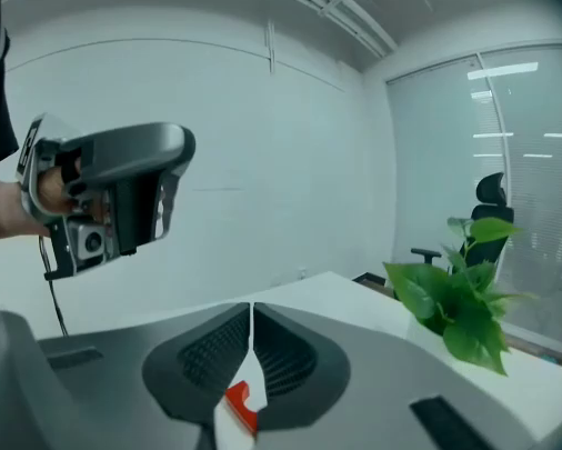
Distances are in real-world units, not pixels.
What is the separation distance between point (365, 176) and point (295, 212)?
102.3cm

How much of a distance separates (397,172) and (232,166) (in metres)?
1.697

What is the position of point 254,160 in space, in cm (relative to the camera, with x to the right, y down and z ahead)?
(-16.9, -43.5, 107.1)

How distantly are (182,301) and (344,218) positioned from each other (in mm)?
1524

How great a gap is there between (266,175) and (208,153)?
40.9 centimetres

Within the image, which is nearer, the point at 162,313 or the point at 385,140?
the point at 162,313

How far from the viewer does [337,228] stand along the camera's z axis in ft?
5.083

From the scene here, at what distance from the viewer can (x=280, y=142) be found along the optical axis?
115.5 centimetres

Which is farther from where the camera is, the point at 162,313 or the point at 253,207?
the point at 253,207

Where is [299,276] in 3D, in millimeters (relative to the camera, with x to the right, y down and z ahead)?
(159, 427, 1381)

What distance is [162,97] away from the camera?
70.8 cm

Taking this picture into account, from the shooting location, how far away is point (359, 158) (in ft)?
5.393

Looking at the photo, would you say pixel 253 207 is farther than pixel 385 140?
No

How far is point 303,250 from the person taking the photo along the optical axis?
1.369 meters

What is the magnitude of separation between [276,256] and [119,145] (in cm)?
120.4

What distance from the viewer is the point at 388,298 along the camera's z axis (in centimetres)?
38.3

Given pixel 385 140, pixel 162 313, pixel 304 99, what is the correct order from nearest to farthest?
pixel 162 313 → pixel 304 99 → pixel 385 140

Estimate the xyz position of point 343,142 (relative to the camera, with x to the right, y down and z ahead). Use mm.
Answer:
(623, -784, 1504)

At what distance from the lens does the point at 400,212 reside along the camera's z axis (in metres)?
1.657

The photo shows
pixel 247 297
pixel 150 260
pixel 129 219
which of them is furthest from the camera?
pixel 150 260

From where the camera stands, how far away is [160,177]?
9.9 centimetres

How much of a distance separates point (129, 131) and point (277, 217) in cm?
113.6

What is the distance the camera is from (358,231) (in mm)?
1738
